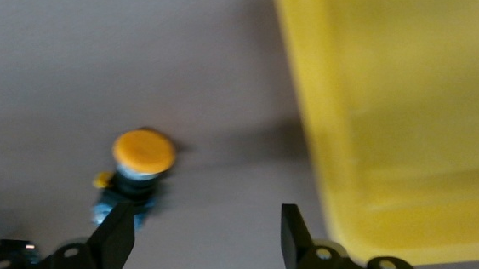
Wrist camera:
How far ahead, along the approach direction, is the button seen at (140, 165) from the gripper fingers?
roughly 61 millimetres

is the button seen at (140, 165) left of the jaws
yes

